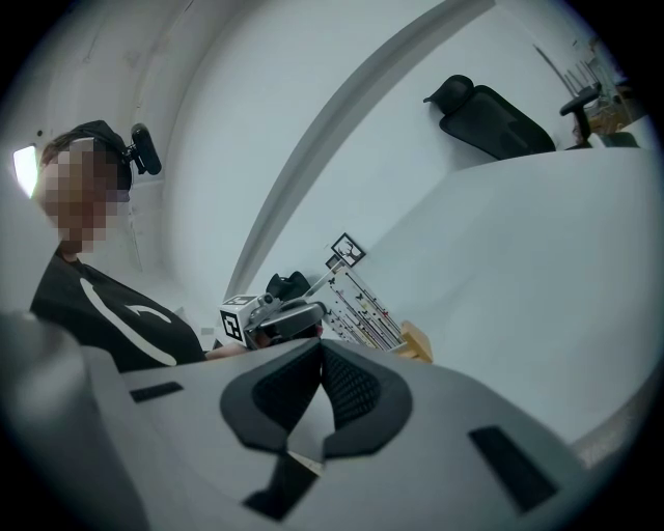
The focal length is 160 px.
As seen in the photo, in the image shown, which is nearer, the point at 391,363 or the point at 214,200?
the point at 391,363

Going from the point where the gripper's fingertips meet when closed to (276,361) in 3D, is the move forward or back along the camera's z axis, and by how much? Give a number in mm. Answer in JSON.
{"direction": "back", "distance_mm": 33}

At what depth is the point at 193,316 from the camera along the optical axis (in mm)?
1942

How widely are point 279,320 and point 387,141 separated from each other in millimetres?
889

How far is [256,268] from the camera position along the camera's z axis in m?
1.189

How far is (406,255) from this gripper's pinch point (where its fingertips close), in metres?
0.725

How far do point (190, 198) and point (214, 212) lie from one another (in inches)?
14.99

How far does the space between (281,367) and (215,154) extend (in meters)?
1.356

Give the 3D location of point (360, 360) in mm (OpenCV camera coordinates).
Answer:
(16, 51, 76)

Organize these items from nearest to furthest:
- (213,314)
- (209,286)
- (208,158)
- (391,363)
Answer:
1. (391,363)
2. (208,158)
3. (209,286)
4. (213,314)

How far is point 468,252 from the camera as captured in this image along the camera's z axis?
607 millimetres

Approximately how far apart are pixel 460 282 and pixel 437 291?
127mm

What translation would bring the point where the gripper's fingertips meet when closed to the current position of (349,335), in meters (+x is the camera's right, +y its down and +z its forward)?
(0.035, 0.053, 0.117)

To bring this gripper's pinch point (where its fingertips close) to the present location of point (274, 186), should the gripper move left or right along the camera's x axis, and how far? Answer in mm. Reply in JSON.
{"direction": "left", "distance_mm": 307}

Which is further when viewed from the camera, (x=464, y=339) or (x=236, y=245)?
(x=236, y=245)

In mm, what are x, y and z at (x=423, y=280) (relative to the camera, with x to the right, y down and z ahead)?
(475, 80, 728)

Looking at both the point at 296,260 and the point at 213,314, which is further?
the point at 213,314

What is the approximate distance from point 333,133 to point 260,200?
56.0 cm

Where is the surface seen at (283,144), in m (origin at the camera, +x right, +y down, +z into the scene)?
(-0.246, -0.634, 0.689)

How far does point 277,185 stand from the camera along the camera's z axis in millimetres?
807

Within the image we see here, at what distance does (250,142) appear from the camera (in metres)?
0.725

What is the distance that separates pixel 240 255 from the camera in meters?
1.078

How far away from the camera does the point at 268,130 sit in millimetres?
673

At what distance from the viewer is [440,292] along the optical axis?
717 mm

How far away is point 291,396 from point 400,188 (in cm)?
87.6

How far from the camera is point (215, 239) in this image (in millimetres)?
1106

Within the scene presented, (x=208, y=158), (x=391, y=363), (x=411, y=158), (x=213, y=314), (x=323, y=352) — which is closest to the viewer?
(x=391, y=363)
